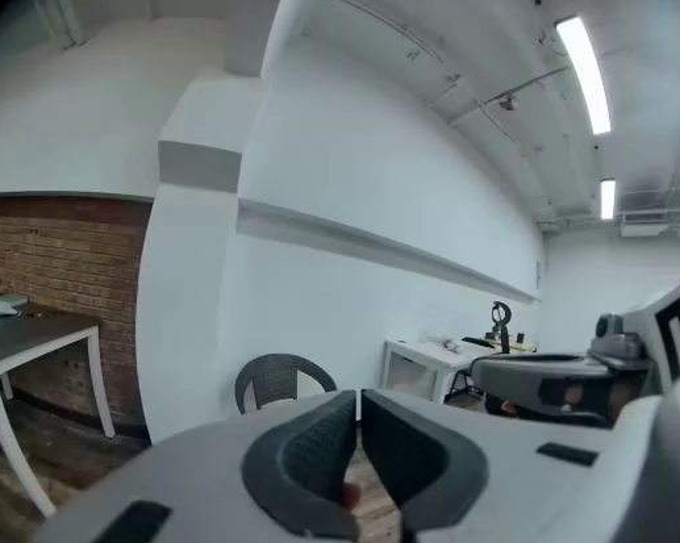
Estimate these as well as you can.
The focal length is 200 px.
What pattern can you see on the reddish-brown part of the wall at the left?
A brick pattern

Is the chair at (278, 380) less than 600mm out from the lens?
Nope

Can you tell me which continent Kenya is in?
Kenya is in Africa.

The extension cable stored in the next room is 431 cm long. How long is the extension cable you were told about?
The extension cable is 431 cm long.

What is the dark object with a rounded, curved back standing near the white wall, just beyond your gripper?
Chair

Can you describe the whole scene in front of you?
I see a room with tall white walls, a section of brick on the left and long bright lights on the ceiling. There is a dark-topped table on the left, a dark rounded chair near the wall and a white desk with items on it further back. Grey gripper parts with dark jaws fill the foreground.

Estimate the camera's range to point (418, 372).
Approximately 1593mm.

